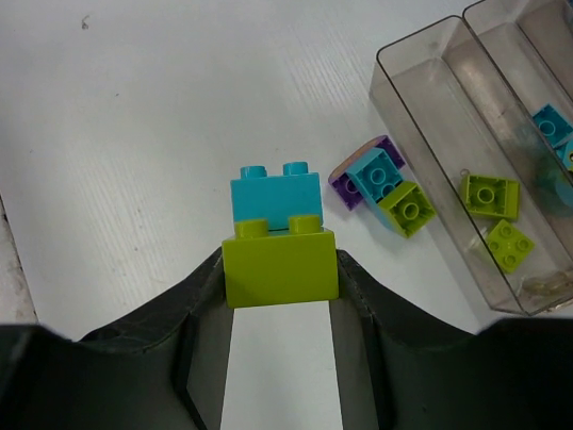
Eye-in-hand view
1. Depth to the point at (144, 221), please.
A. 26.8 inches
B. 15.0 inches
B.
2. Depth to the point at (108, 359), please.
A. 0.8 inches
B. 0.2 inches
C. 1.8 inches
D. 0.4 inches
C.
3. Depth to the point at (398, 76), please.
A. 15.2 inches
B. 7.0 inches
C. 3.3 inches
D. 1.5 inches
A.
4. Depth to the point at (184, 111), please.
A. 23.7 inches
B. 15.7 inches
B.
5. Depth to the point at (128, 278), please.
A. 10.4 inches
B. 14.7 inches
B.
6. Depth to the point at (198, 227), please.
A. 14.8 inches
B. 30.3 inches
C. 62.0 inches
A.
